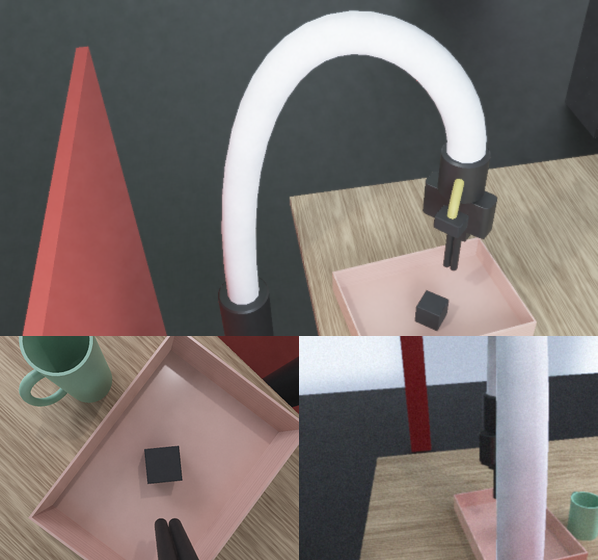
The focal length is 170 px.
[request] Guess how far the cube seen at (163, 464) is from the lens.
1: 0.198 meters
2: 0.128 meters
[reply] 1
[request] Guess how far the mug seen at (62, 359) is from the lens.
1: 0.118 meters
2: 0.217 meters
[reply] 2
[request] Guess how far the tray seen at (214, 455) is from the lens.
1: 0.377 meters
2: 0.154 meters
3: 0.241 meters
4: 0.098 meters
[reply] 3
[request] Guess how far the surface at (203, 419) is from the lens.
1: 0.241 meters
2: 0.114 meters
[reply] 1
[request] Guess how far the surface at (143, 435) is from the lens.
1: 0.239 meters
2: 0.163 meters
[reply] 1
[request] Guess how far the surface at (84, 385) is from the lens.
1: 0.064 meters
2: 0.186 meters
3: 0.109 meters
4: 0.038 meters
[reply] 2
